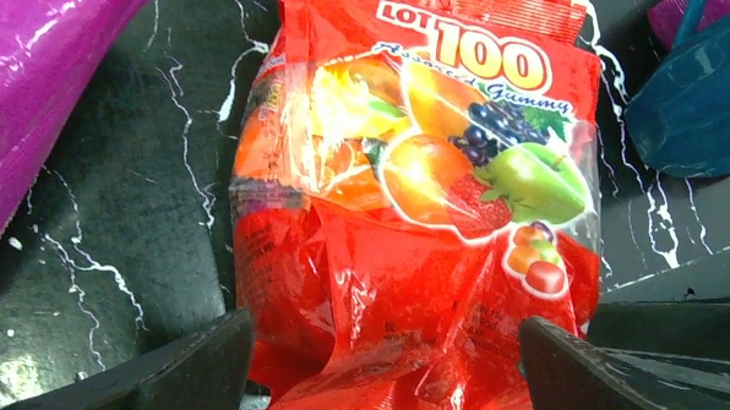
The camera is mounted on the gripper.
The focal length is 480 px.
Prompt: how far from the purple bag near 64,16 are the gripper tips right now
(in inches) Tell me briefly.
Response: approx 4.9 in

Prompt: how far from the red candy bag near 414,185 are the gripper tips right now
(in inches) Tell me briefly.
Response: approx 1.8 in

